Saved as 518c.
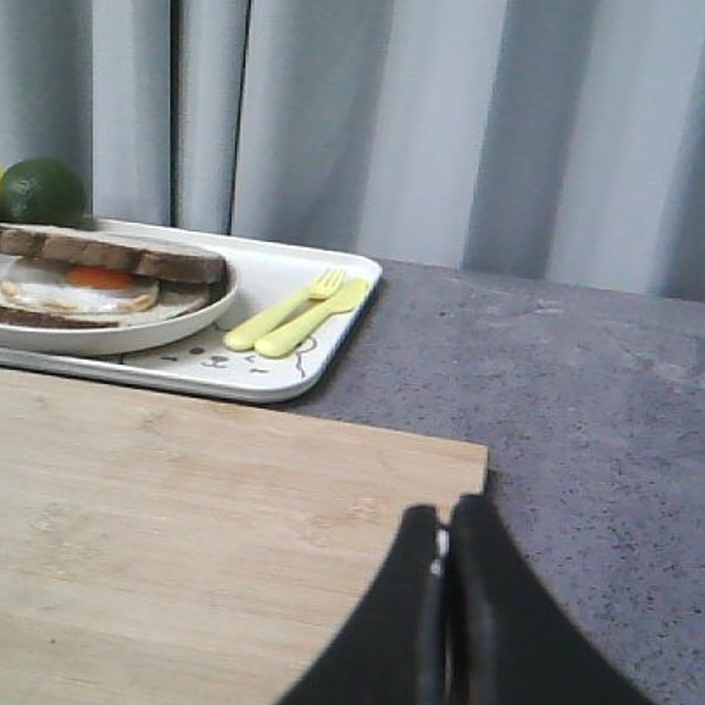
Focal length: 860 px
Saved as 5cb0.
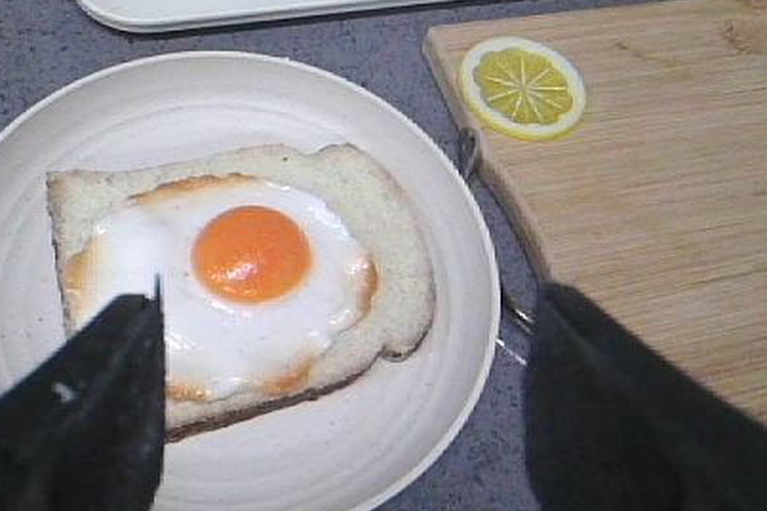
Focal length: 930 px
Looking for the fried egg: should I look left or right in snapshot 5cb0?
left
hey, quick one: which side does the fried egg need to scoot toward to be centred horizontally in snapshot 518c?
right
